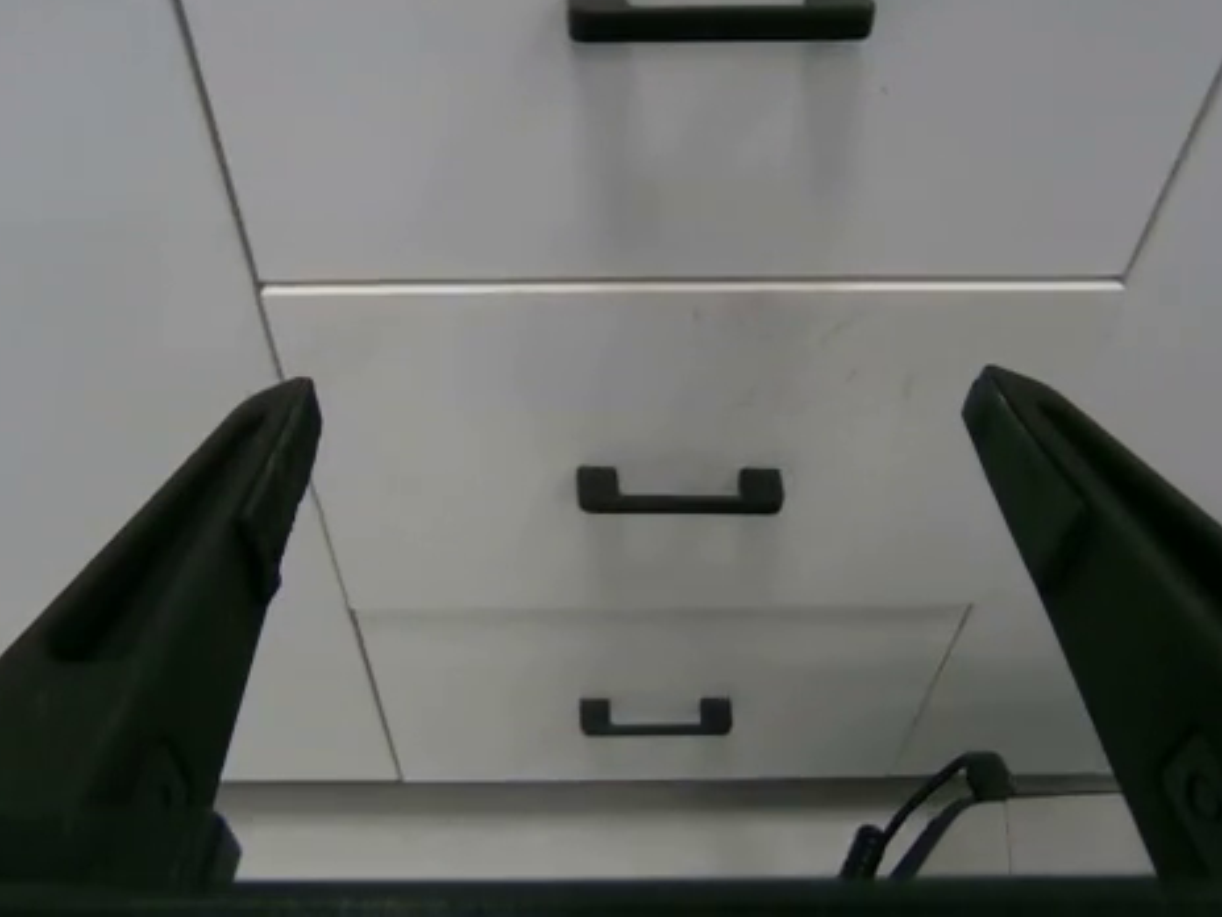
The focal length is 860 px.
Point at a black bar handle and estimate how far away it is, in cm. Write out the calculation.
Pixel: (833, 17)
Endpoints: (567, 14), (873, 14)
Size in the image = 873 − 567 = 306 px
True size ≈ 10.2 cm
Depth = focal length × true size / size in the image = 860 × 10.2 / 306 = 28.7 cm
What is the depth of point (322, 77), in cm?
30.8
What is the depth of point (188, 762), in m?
0.09
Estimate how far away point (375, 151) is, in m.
0.33
